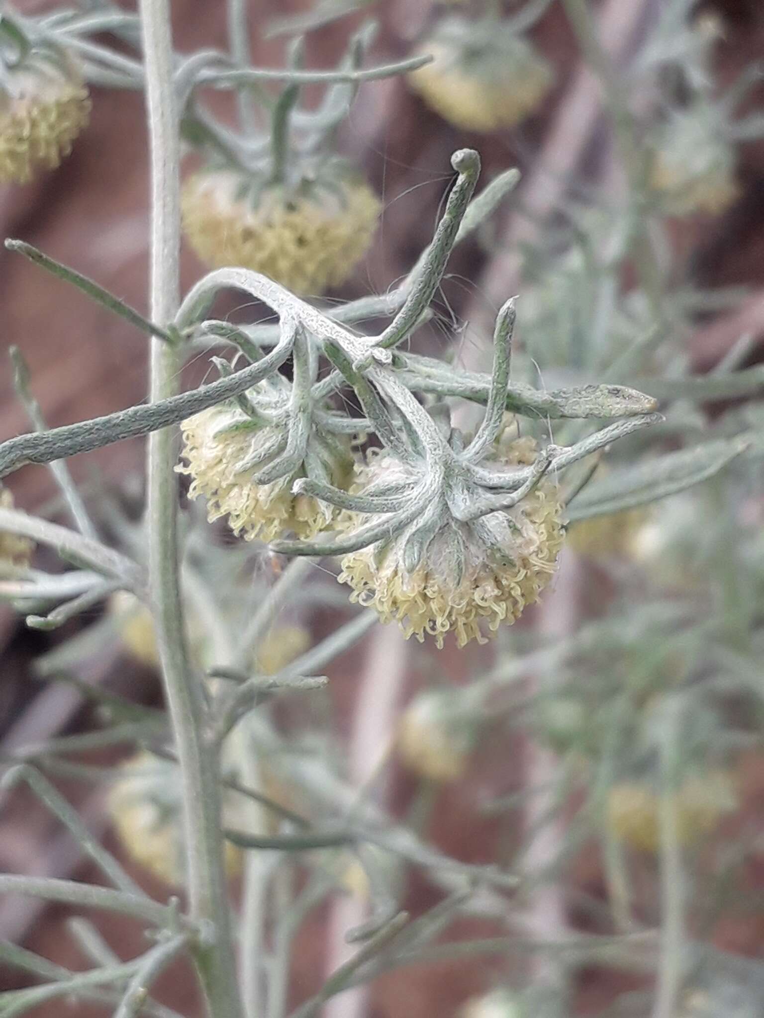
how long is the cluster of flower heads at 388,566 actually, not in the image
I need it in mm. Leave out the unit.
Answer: 18
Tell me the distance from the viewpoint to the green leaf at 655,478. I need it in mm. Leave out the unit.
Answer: 105
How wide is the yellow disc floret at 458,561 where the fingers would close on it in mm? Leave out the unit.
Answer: 11
